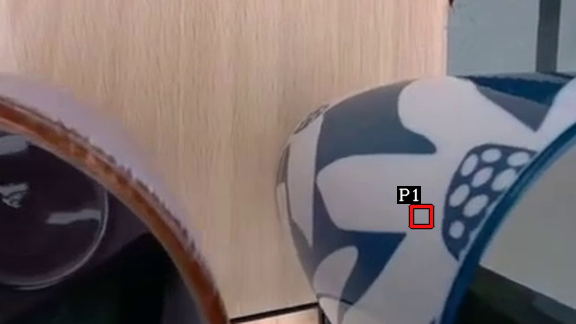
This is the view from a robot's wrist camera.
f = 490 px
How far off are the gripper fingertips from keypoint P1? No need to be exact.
approximately 4 centimeters
